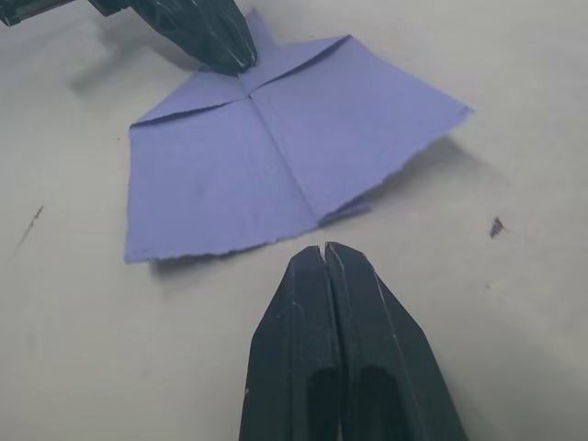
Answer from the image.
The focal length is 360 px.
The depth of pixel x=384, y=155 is 4.7 in.
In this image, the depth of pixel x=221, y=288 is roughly 4.4 in.
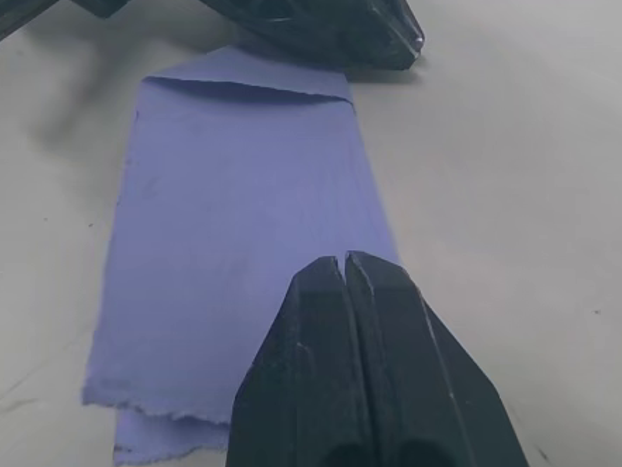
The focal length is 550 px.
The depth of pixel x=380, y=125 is 5.4 in.
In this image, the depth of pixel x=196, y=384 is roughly 3.5 in.
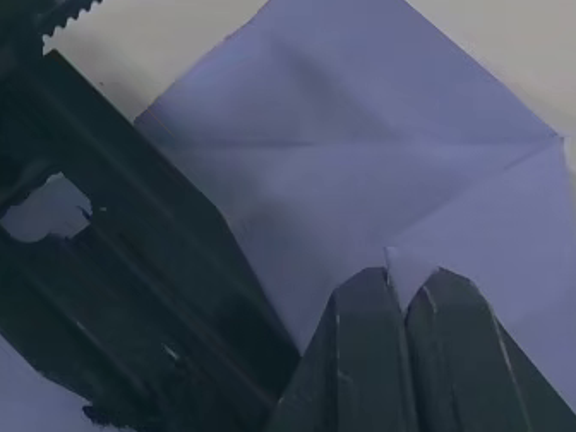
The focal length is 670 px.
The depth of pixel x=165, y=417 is 3.6 in.
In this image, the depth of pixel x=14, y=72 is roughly 4.0 in.
